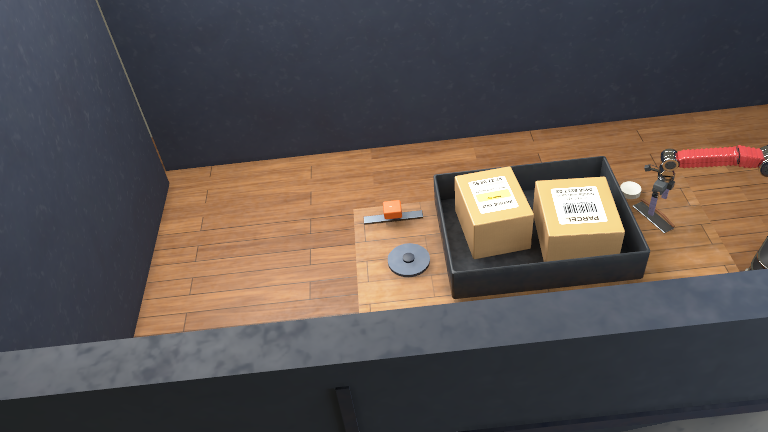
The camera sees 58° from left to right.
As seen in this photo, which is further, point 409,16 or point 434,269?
point 409,16

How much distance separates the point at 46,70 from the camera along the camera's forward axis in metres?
3.343

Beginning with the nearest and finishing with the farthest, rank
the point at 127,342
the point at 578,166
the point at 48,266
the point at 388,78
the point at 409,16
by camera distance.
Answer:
the point at 127,342, the point at 48,266, the point at 578,166, the point at 409,16, the point at 388,78

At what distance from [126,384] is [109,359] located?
0.223 feet

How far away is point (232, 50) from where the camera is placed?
4.501m

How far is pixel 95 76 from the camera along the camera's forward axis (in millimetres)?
3922

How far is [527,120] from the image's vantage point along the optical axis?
16.624 feet

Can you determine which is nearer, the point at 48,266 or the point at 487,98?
the point at 48,266

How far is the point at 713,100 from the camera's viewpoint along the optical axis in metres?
5.059

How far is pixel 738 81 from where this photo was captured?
495.7cm

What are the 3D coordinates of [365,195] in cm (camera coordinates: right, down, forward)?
(-12.9, -14.3, 477.6)

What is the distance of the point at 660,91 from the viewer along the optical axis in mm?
4970

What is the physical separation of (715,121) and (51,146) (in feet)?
14.420

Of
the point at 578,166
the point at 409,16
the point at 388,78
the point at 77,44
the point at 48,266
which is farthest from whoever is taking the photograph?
the point at 388,78

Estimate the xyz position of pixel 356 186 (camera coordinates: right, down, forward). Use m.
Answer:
(-0.194, -0.208, 4.851)

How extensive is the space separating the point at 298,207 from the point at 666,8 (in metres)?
2.782

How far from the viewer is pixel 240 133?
16.295 feet

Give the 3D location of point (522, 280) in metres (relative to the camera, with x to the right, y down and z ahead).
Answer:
(0.607, 0.283, 3.009)

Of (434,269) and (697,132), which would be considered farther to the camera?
(697,132)

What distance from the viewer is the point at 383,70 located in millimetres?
4686

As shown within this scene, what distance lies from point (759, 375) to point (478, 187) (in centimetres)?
203.0

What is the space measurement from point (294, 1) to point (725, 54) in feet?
9.811

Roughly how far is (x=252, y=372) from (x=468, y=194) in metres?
2.179
